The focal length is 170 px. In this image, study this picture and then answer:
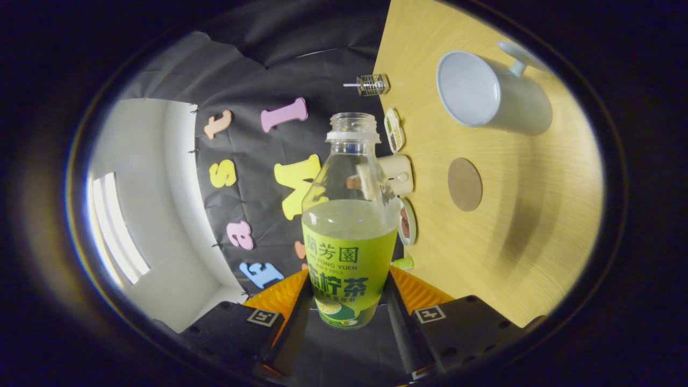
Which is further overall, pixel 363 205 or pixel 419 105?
pixel 419 105

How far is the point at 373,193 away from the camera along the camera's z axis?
89 mm

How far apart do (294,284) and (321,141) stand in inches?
33.07

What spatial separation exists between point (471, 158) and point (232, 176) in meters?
1.17

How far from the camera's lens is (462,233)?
330 mm

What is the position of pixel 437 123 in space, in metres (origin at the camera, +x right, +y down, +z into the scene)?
(0.212, -0.201, 0.341)

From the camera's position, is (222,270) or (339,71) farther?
(222,270)

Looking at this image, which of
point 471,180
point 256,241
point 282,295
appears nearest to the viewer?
point 282,295

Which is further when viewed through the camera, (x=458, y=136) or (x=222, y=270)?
(x=222, y=270)

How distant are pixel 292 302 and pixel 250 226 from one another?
1.10 meters

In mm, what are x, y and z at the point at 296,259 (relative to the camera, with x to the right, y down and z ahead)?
(-330, 459, 1001)

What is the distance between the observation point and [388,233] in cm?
8.9

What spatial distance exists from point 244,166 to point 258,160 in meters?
0.12

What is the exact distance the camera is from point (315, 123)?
81.5cm

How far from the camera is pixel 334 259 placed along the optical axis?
8.7 centimetres

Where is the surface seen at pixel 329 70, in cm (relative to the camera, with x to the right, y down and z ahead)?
(-10.8, -81.7, 70.6)

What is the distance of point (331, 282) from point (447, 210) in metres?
0.41

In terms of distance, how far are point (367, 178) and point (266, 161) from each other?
955 millimetres

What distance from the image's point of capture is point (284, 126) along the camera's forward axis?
83.3cm

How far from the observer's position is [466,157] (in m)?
0.27

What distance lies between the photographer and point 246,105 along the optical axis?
0.78 m

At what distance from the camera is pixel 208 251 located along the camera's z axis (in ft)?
3.60

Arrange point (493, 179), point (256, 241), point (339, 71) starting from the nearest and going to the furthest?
point (493, 179), point (339, 71), point (256, 241)
